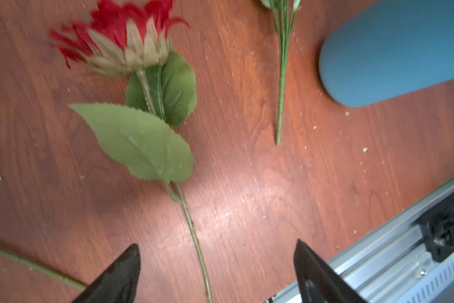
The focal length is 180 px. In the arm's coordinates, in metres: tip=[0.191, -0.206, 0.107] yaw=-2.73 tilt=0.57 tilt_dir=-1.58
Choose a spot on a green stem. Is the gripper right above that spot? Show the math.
Green stem: at (44, 269)
Where the gripper would land: (192, 205)
Error right in the picture ≈ -0.126 m
Error up in the picture ≈ -0.041 m
Picture right, in the arm's axes = (cos(yaw), sin(yaw)) = (cos(-2.73), sin(-2.73)) = (-0.916, -0.400)
Picture up, in the arm's axes = (-sin(yaw), cos(yaw)) = (0.400, -0.916)
Move = error right · picture right + error up · picture up = -0.126 · (-0.916, -0.400) + (-0.041) · (0.400, -0.916) = (0.099, 0.088) m
Target = tip + move = (0.191, -0.206) + (0.099, 0.088) = (0.290, -0.118) m
Length of the move = √(0.099² + 0.088²) = 0.132 m
Lined up (within 0.02 m)? 0.132 ≥ 0.02, so no
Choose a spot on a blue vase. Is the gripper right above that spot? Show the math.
Blue vase: at (410, 45)
Where the gripper would land: (192, 205)
Error right in the picture ≈ 0.166 m
Error up in the picture ≈ 0.131 m
Picture right, in the arm's axes = (cos(yaw), sin(yaw)) = (cos(-2.73), sin(-2.73)) = (-0.916, -0.400)
Picture up, in the arm's axes = (-sin(yaw), cos(yaw)) = (0.400, -0.916)
Move = error right · picture right + error up · picture up = 0.166 · (-0.916, -0.400) + 0.131 · (0.400, -0.916) = (-0.100, -0.186) m
Target = tip + move = (0.191, -0.206) + (-0.100, -0.186) = (0.091, -0.392) m
Length of the move = √((-0.100)² + (-0.186)²) = 0.211 m
Lined up (within 0.02 m)? 0.211 ≥ 0.02, so no
